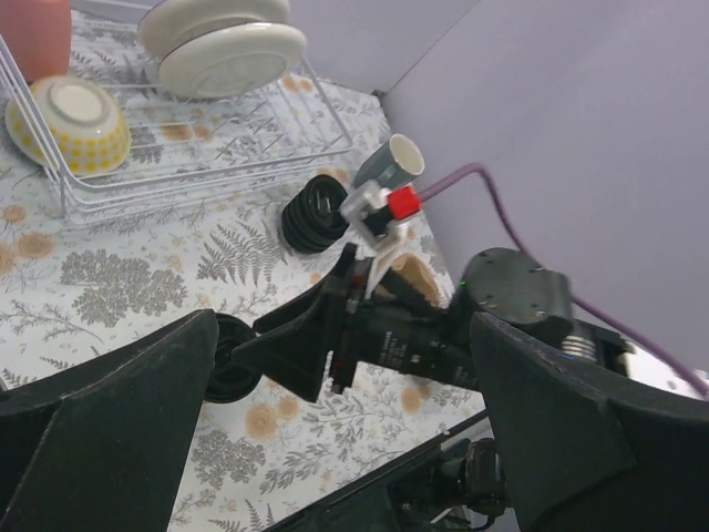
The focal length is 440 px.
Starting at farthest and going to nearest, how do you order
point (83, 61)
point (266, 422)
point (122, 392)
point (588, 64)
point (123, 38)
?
point (588, 64) > point (123, 38) > point (83, 61) > point (266, 422) > point (122, 392)

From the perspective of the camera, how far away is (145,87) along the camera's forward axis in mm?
606

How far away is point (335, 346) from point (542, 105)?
0.677m

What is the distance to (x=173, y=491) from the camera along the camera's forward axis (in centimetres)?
11.6

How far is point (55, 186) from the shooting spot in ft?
1.559

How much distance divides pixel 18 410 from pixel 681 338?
81.5 centimetres

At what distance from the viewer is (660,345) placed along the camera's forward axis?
67.1 centimetres

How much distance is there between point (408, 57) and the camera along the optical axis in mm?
939

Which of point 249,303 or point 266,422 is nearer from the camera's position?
point 266,422

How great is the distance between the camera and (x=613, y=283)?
713mm

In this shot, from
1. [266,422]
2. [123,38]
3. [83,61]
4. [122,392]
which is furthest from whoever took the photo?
[123,38]

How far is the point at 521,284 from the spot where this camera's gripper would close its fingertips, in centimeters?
15.9

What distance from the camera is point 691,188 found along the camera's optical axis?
2.067ft

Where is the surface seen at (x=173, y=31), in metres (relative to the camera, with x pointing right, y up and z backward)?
(-0.209, 0.288, -0.520)

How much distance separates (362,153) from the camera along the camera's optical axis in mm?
872

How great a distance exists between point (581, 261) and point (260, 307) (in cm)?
55.0

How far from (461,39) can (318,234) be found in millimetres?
571

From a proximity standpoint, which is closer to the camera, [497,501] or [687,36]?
[497,501]

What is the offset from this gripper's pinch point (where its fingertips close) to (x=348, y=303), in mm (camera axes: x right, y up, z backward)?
(3, -5, -152)

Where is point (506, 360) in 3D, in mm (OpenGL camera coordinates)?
(43, -24, -117)

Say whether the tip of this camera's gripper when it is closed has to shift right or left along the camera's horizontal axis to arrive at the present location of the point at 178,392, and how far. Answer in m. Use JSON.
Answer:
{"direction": "left", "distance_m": 0.044}

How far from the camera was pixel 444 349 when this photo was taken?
1.039 ft

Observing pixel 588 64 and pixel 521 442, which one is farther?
pixel 588 64

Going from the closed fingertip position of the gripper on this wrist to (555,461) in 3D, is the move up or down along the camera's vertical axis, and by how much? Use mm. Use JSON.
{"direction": "down", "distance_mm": 22}

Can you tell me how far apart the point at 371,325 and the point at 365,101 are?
29.81 inches

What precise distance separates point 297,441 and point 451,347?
0.991ft

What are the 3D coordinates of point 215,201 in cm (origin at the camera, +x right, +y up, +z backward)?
(-18.1, 9.6, -60.4)
